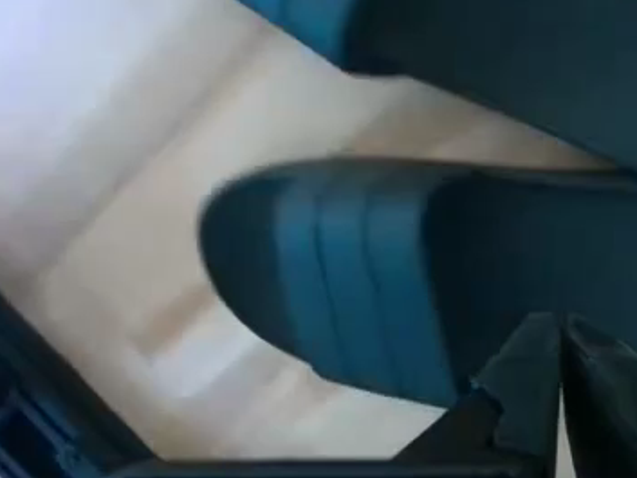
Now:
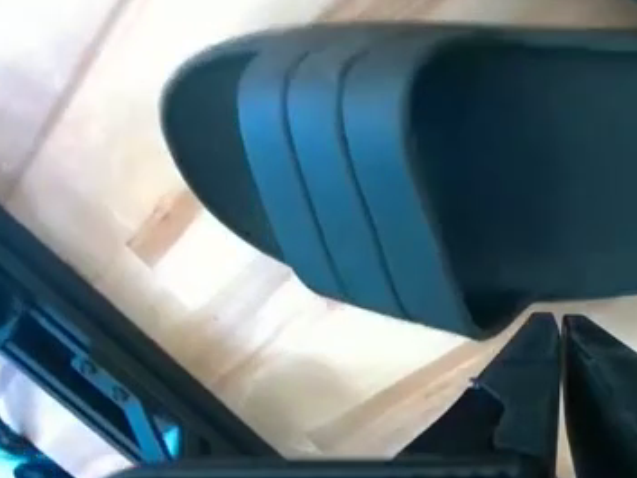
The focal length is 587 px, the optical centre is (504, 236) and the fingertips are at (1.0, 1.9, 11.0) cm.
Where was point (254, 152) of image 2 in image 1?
[285, 257]
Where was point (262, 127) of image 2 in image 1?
[296, 236]
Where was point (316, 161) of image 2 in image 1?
[340, 264]
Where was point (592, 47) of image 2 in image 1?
[553, 184]
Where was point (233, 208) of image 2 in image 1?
[246, 306]
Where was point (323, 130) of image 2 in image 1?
[349, 239]
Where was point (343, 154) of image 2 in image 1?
[365, 259]
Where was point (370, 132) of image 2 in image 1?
[390, 242]
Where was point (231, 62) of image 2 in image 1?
[268, 185]
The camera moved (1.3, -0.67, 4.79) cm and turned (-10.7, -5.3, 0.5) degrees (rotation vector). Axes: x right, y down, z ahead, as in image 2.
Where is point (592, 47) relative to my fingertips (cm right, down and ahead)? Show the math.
Same point in image 1: (553, 184)
Lens distortion: small, but the parallax is too slight for a reliable depth
Depth: about 16.0 cm
Right of the camera = (x - centre x) * depth / focal length = (592 - 504) * 16.0 / 587 = 2.4 cm
Down from the camera = (y - centre y) * depth / focal length = (47 - 236) * 16.0 / 587 = -5.2 cm
Offset = (right, down, depth) - fingertips = (2.4, -5.2, 16.0) - (1.0, 1.9, 11.0) = (1.4, -7.1, 5.0) cm
Between the fingers? no
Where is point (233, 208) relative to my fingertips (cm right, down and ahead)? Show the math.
Same point in image 1: (246, 306)
Lens distortion: small
With the camera's turn undone = (246, 306) rotated by (10.7, 5.3, -0.5) degrees = (310, 197)
Parallax in x = 310 - 233 = 77 px
Pixels from centre = 310 - 504 = -194 px
Depth = (focal length * move right - pixels from centre * move ahead) / parallax = (587 * 1.3 - (-194) * 4.79) / 77 = (763.1 - (-929.26)) / 77 = 1692.36 / 77 = 22.0 cm
Right of the camera = (x - centre x) * depth / focal length = (233 - 504) * 22.0 / 587 = -10.2 cm
Down from the camera = (y - centre y) * depth / focal length = (208 - 236) * 22.0 / 587 = -1.0 cm
Offset = (right, down, depth) - fingertips = (-10.2, -1.0, 22.0) - (1.0, 1.9, 11.0) = (-11.2, -2.9, 11.0) cm
Between the fingers? no
